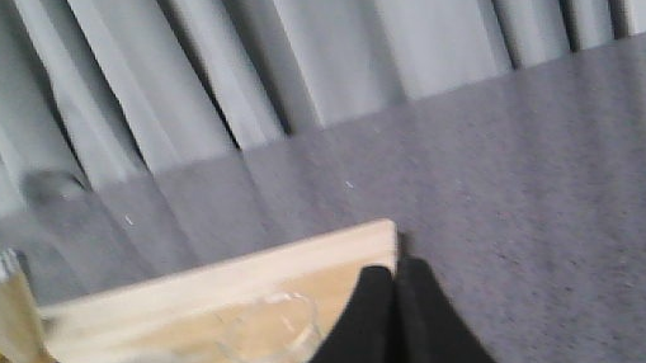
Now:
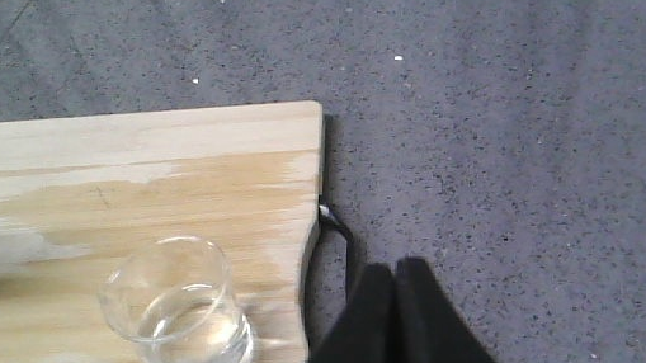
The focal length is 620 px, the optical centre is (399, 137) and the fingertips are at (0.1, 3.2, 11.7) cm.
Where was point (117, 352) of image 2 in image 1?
out of view
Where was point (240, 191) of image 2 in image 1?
[331, 291]
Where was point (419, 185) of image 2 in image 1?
[486, 266]
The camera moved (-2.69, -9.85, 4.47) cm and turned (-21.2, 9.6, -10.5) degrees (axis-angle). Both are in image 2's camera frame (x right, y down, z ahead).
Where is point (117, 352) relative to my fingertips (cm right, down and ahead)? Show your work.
Same point in image 1: out of view, so can't triangulate
Depth by eye ≈ 29.4 cm
Right of the camera ≈ -13.2 cm
Down from the camera ≈ 10.1 cm
Offset = (right, down, depth) - fingertips = (-13.2, 10.1, 29.4) - (0.1, 3.2, 11.7) = (-13.3, 6.9, 17.7) cm
Between the fingers? no
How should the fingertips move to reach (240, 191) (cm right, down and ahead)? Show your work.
Same point in image 1: (331, 291)
Lens distortion: small
With the camera's turn undone = (331, 291) rotated by (21.2, -9.6, 10.5) degrees = (218, 35)
Parallax in y = 35 - 191 = -156 px
Pixels from centre = 35 - 137 = -102 px
Depth = (focal length * move down - pixels from centre * move ahead) / parallax = (620 * (-9.85) - (-102) * 4.47) / (-156) = (-6107 - (-455.94)) / (-156) = -5651.06 / (-156) = 36.2 cm
Right of the camera = (x - centre x) * depth / focal length = (240 - 399) * 36.2 / 620 = -9.3 cm
Down from the camera = (y - centre y) * depth / focal length = (191 - 137) * 36.2 / 620 = 3.2 cm
Offset = (right, down, depth) - fingertips = (-9.3, 3.2, 36.2) - (0.1, 3.2, 11.7) = (-9.4, 0.0, 24.5) cm
Between the fingers? no
